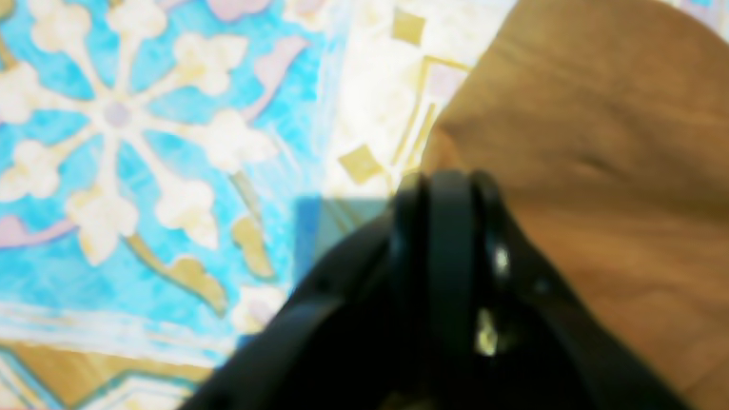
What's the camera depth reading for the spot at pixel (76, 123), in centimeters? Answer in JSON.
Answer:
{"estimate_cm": 12.3}
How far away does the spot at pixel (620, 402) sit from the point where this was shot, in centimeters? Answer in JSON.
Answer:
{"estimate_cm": 5.8}
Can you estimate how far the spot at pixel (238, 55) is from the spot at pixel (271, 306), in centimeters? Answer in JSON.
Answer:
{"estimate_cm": 5.6}
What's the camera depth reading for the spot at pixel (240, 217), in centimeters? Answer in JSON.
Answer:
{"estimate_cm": 11.9}
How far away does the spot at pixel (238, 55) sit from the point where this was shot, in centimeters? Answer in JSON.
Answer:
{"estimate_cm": 12.2}
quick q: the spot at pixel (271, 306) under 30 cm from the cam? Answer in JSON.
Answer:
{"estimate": true}
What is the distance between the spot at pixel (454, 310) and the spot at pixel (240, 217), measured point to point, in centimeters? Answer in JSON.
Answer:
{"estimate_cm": 5.4}
